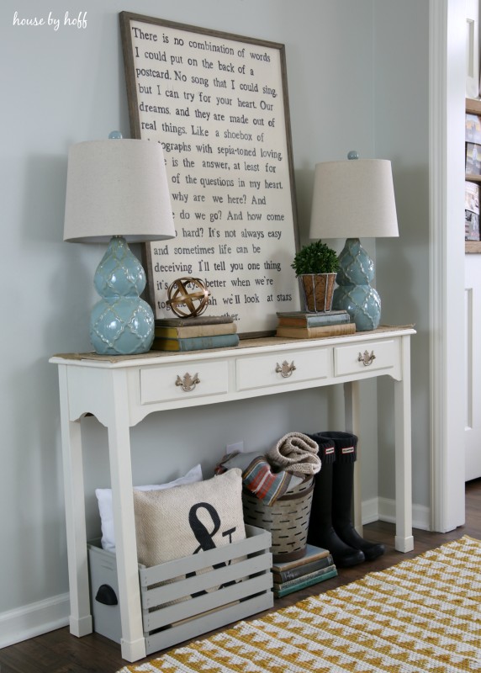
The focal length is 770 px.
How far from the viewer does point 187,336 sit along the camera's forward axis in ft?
7.03

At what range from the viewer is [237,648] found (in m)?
2.04

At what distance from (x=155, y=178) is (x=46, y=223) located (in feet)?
1.20

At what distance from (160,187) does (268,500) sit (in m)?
1.02

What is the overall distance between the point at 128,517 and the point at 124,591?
0.64 feet

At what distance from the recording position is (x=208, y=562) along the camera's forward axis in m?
2.17

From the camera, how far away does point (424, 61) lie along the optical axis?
2934mm

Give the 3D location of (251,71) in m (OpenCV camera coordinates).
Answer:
(0.04, -0.92, 2.69)

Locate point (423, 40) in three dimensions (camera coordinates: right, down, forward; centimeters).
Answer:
(69, -112, 293)

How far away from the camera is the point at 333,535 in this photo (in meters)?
2.70

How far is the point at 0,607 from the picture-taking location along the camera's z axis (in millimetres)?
2162

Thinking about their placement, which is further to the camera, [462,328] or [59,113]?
[462,328]

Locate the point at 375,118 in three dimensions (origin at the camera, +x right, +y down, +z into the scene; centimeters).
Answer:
(55, -89, 315)

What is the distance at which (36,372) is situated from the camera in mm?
2205

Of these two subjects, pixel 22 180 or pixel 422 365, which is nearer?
pixel 22 180

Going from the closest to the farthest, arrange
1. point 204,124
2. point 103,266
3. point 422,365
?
point 103,266 → point 204,124 → point 422,365

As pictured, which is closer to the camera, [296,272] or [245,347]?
[245,347]

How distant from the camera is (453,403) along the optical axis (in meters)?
3.02

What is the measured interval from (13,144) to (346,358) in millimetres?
1230

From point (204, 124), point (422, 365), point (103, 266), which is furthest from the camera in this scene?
point (422, 365)

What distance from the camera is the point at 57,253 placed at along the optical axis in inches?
88.0

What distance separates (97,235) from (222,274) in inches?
25.6

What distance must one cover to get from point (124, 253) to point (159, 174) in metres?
0.23
